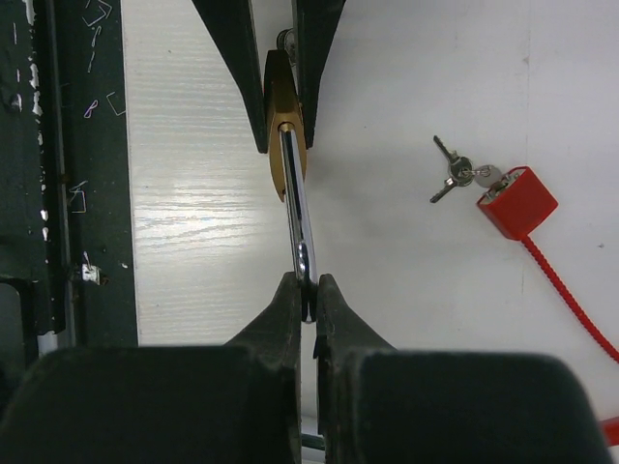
what's the real distance the spot at (x=170, y=72) to the spot at (x=37, y=207)
Answer in meters. Leave out the unit.
0.104

How far off is the spot at (x=36, y=227) from whoever took this picture in meters? Leave out the unit.
0.207

What's the range from the camera to the spot at (x=37, y=207) in meters? Leave out the unit.
0.206

What's the distance from my viewpoint to the spot at (x=275, y=275) in meters? Leave out the unit.
0.223

how much further is the spot at (x=454, y=48) than the spot at (x=210, y=29) from the cam
Answer in meters. Leave out the unit.
0.089

Determine whether the spot at (x=170, y=72) is positioned at a distance of less than 0.4 meters from the camera.
Yes.

